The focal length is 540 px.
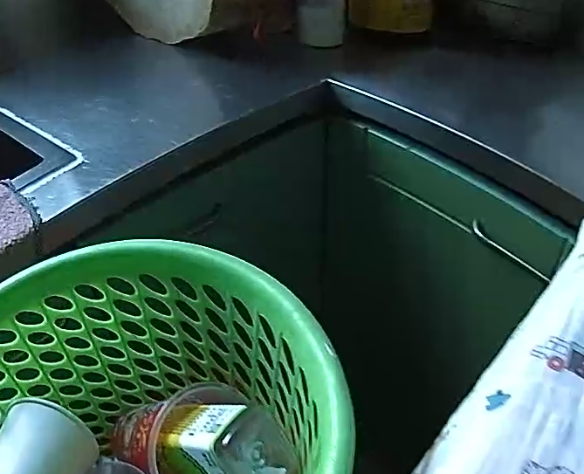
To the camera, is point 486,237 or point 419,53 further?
point 419,53

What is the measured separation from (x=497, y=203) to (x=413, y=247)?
14.6cm

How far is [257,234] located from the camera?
0.655 m

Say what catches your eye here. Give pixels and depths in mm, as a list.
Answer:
- bottle (210,449): 292 mm

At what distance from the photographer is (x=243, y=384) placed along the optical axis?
0.377 metres

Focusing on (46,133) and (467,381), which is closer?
(46,133)

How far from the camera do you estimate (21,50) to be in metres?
0.793

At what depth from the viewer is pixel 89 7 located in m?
0.851

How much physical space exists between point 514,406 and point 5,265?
1.283ft

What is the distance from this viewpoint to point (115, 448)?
37.3 centimetres

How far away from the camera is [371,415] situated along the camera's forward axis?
88.6cm

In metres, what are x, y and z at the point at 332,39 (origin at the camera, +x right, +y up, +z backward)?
(0.061, 0.272, -0.702)

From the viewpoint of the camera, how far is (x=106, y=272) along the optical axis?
0.351 metres

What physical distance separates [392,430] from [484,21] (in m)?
0.682

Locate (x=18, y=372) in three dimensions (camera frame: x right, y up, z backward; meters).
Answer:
(-0.197, -0.091, -0.343)

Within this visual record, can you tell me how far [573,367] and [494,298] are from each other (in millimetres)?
303

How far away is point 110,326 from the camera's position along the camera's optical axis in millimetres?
373

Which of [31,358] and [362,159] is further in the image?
[362,159]
